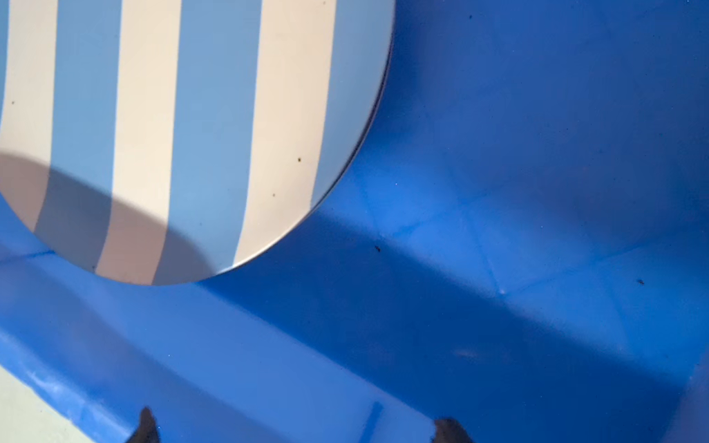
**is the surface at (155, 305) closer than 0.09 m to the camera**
no

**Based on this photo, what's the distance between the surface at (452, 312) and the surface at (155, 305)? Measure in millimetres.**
122 mm

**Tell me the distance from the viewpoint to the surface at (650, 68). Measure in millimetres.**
178 mm

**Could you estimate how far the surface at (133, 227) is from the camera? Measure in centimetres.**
18.4 cm

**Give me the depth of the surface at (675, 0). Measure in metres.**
0.175 m

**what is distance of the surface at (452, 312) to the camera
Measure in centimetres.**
19.8 cm

